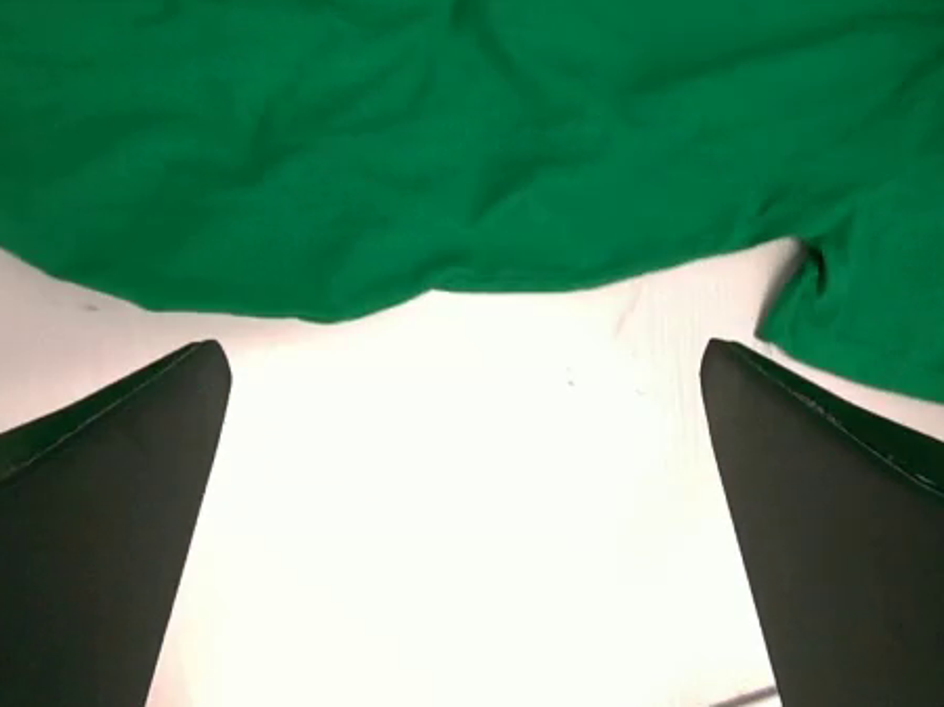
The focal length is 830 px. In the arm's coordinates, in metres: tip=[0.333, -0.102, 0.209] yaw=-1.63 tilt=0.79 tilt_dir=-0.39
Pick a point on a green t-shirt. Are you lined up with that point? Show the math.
Green t-shirt: at (324, 30)
Going straight down, the gripper lands at: (318, 236)
Error right in the image ≈ 0.005 m
Error up in the image ≈ 0.083 m
Image right, in the arm's axes = (cos(yaw), sin(yaw)) = (cos(-1.63), sin(-1.63)) = (-0.059, -0.998)
Image up, in the arm's axes = (-sin(yaw), cos(yaw)) = (0.998, -0.059)
Move = error right · image right + error up · image up = 0.005 · (-0.059, -0.998) + 0.083 · (0.998, -0.059) = (0.083, -0.010) m
Target = tip + move = (0.333, -0.102) + (0.083, -0.010) = (0.416, -0.112) m
Length of the move = √(0.083² + (-0.010)²) = 0.084 m
Lined up (within 0.02 m)? 0.084 ≥ 0.02, so no
